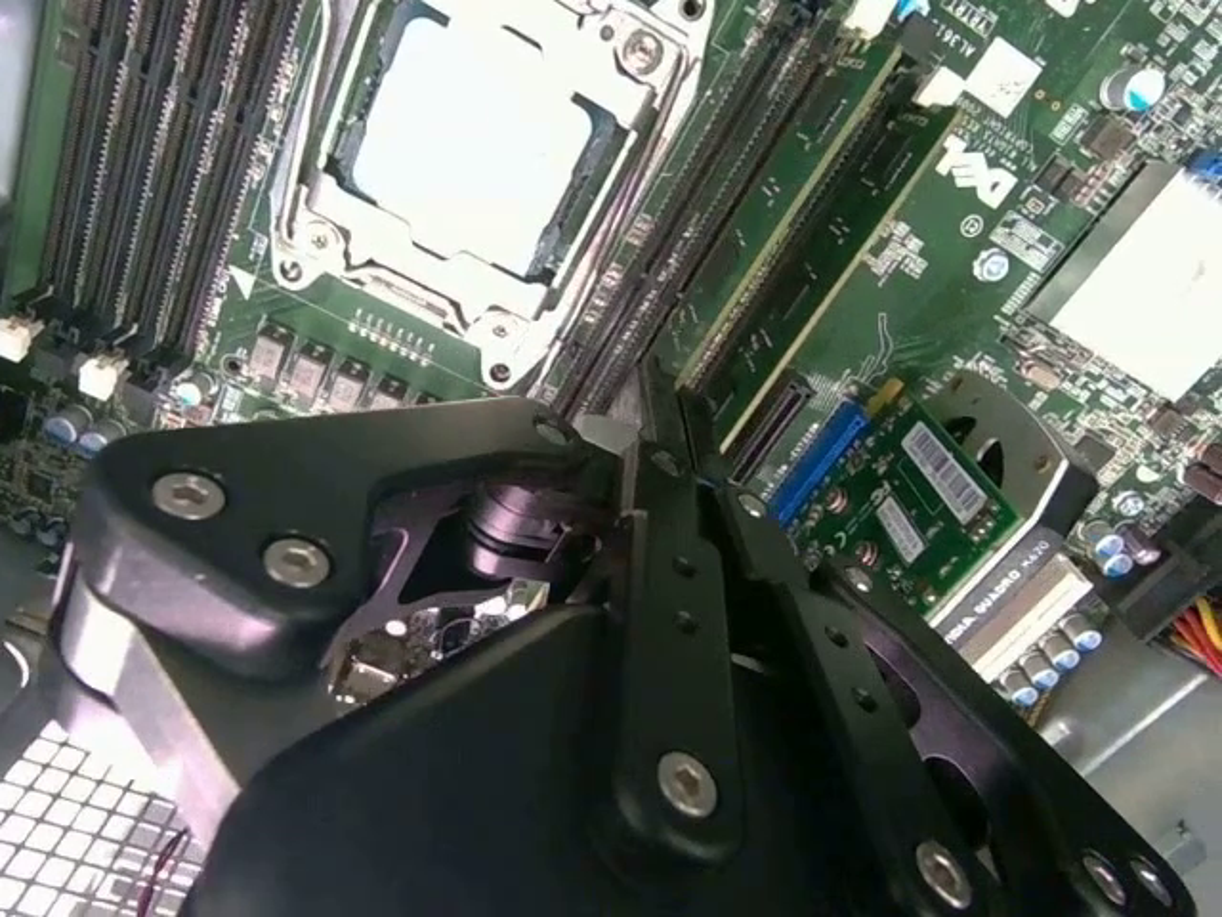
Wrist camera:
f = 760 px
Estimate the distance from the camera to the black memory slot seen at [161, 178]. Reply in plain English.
0.169m or so.
